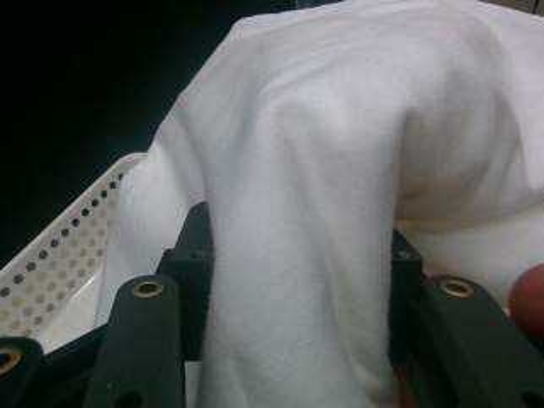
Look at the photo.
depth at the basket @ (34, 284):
12.6 inches.
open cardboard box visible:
N.
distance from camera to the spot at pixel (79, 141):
22.8 inches.
